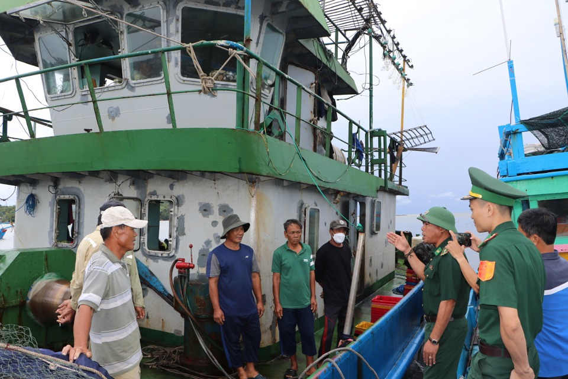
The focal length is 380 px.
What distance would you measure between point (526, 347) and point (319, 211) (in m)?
4.60

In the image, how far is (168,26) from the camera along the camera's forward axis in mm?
5738

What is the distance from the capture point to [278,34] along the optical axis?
656 centimetres

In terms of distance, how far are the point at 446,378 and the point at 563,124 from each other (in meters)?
5.61

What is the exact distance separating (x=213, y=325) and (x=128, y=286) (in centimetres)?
198

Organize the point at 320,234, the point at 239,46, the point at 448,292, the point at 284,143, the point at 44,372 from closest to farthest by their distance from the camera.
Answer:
the point at 44,372
the point at 448,292
the point at 239,46
the point at 284,143
the point at 320,234

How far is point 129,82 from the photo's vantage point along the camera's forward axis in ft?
19.6

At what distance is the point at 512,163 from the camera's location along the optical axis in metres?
6.83

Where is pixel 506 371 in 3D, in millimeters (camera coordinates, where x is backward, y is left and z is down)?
(-2367, -1380, 1127)

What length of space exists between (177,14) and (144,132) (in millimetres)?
2059

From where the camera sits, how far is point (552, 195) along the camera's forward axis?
6332 mm

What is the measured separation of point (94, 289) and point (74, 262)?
3.08 meters

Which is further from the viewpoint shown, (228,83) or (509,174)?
(509,174)

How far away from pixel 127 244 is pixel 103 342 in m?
0.68

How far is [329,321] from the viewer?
16.6ft

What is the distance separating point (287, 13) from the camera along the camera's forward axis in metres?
6.30

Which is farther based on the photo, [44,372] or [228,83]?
[228,83]

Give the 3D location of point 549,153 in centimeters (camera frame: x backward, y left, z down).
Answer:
(-705, -491, -66)

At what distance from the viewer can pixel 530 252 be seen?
2373 millimetres

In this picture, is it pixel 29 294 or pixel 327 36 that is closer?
pixel 29 294

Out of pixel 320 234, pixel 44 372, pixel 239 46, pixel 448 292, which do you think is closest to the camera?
pixel 44 372

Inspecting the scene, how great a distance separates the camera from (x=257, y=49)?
6.12 m

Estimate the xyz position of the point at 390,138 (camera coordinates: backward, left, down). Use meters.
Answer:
(-10.98, -3.08, -1.46)
